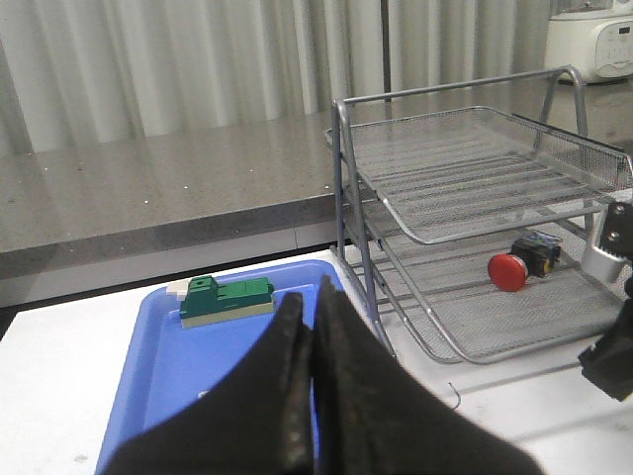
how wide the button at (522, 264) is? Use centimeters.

4.9 centimeters or so.

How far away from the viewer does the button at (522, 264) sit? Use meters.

I'd estimate 0.565 meters.

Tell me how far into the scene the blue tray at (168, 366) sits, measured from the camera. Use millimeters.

Around 557 millimeters.

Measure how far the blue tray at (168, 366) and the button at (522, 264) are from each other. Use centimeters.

Around 42.4 centimeters, point to point.

